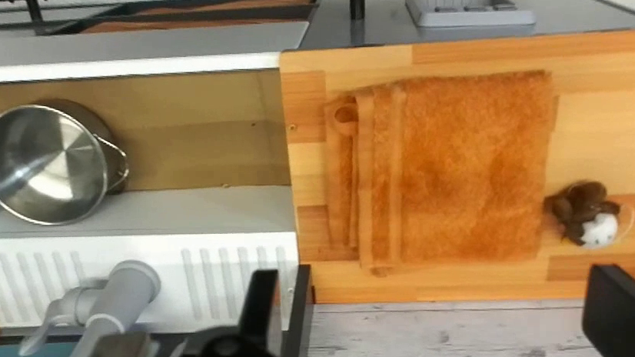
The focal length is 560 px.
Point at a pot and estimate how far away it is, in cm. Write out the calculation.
Position in the image: (47, 163)
Endpoints: (2, 205), (96, 115)
Size in pixels = √((96 − 2)² + (205 − 115)²) = 130 px
Real size ≈ 12.7 cm
Distance from the camera = focal length × real size ÷ size in pixels = 560 × 12.7 ÷ 130 = 54.7 cm
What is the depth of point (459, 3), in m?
0.624
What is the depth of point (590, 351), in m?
0.464
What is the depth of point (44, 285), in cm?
56.4
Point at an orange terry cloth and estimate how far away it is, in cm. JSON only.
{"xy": [460, 127], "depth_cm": 46.1}
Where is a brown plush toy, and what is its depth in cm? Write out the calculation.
Position in the image: (580, 208)
Endpoints: (570, 185), (605, 245)
Size in pixels = √((605 − 570)² + (245 − 185)²) = 69 px
Real size ≈ 5.8 cm
Distance from the camera = focal length × real size ÷ size in pixels = 560 × 5.8 ÷ 69 = 47.1 cm
